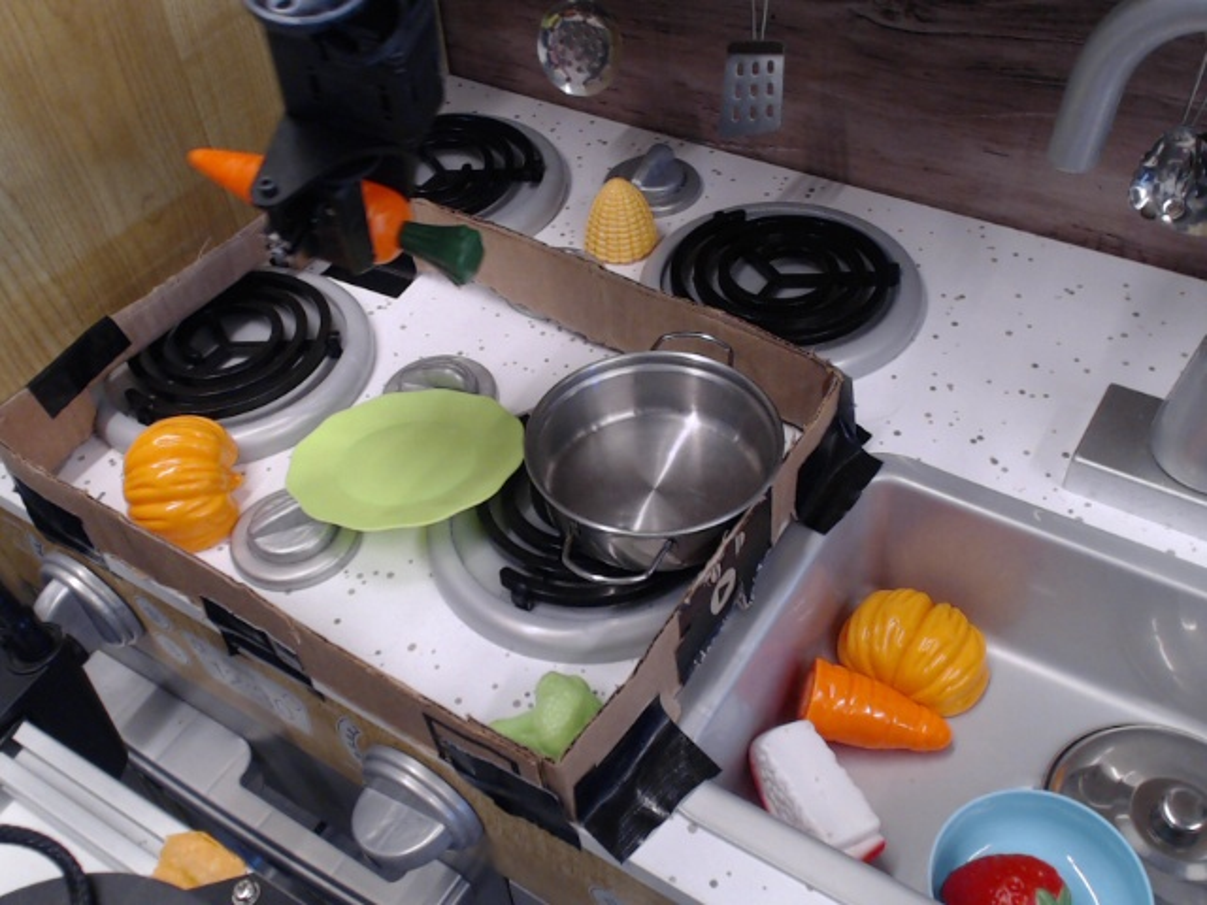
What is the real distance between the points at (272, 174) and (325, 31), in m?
0.05
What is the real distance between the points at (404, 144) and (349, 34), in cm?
4.3
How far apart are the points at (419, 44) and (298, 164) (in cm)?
5.6
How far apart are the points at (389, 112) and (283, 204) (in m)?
0.04
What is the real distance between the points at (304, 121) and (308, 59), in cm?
2.7
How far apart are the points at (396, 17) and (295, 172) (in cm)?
6.0
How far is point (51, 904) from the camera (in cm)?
27.6
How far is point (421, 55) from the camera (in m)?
0.36
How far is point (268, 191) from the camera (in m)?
0.36
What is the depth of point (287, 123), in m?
0.38
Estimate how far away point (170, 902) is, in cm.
27.6
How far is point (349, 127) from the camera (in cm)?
37.7
